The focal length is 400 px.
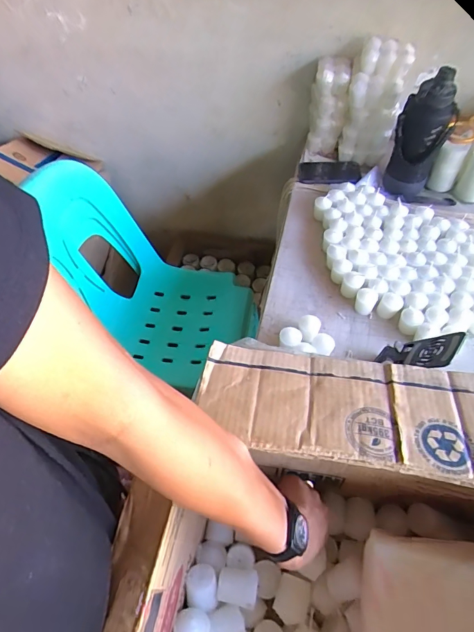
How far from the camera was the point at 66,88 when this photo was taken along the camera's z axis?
4.052ft

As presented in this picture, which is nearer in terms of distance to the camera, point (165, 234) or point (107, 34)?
point (107, 34)

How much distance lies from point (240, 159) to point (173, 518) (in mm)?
1147

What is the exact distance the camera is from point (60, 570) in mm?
238

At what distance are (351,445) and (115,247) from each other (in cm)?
92.1

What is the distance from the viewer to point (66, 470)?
10.50 inches

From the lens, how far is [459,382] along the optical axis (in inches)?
15.03

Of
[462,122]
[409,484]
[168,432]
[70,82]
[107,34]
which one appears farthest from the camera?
[70,82]

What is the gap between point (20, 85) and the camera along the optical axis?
125.2cm

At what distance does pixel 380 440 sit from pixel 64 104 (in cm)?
140.1

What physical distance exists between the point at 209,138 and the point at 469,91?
0.739m

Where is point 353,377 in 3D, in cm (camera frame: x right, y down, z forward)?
(11.4, 6.0, 39.1)

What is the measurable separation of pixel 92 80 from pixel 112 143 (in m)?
0.202

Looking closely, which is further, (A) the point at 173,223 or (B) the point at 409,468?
(A) the point at 173,223

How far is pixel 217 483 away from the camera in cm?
27.4

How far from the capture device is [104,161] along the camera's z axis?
1.434m

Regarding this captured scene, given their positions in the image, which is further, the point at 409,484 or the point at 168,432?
the point at 409,484

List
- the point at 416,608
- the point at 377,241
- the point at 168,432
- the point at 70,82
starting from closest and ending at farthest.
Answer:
the point at 168,432
the point at 416,608
the point at 377,241
the point at 70,82

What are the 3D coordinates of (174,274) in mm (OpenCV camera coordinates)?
(-177, -117, 1130)

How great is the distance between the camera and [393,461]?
325mm

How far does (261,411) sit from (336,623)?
0.281 metres

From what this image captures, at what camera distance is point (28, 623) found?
0.665 feet

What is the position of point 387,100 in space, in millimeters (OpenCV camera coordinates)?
(367, -526, 966)
